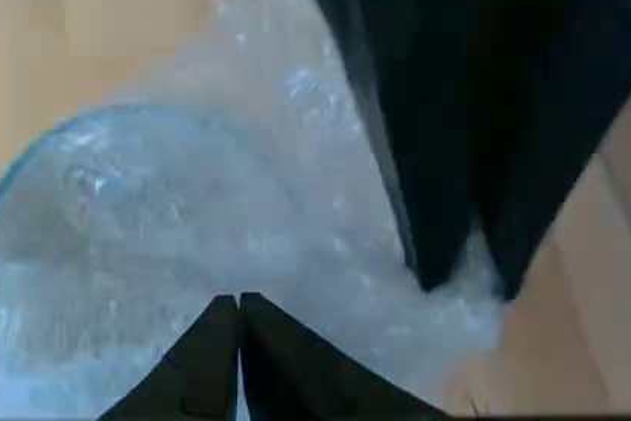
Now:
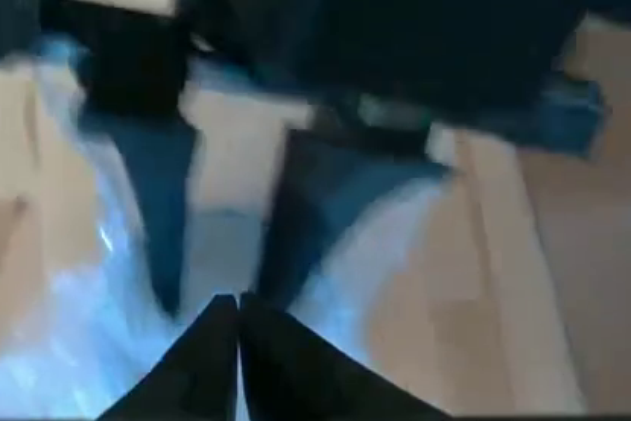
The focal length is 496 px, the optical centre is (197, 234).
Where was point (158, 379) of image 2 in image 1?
on the gripper
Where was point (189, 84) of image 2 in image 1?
moved
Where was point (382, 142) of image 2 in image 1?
moved
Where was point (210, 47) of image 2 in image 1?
moved
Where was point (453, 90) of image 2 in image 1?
moved
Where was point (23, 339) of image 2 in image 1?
out of view
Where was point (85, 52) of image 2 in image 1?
moved
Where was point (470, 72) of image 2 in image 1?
moved
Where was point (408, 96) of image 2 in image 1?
moved
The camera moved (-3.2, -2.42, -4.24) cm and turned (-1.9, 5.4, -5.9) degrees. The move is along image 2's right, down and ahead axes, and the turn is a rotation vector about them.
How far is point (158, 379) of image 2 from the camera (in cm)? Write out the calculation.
Same point in image 1: it moves with the camera, so can't triangulate
Depth by eye ≈ 6.6 cm
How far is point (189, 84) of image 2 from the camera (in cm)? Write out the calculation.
Same point in image 1: it moved, so can't triangulate
Depth by eye ≈ 13.1 cm
